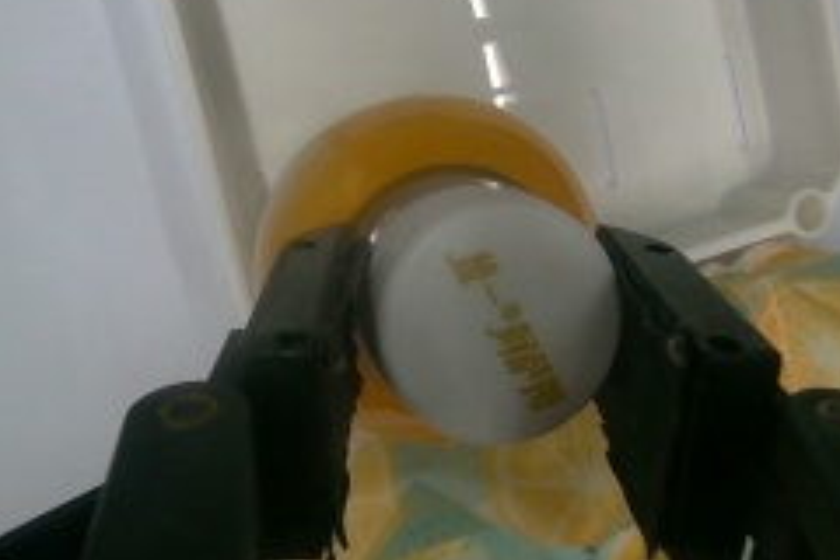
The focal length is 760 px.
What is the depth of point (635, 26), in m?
0.266
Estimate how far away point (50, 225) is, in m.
0.236
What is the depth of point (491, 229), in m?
0.088
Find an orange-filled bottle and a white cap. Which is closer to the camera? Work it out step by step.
Orange-filled bottle: pixel (446, 141), depth ~ 13.4 cm
White cap: pixel (495, 302), depth ~ 8.8 cm
Depths: 8.8 < 13.4
Closer: white cap
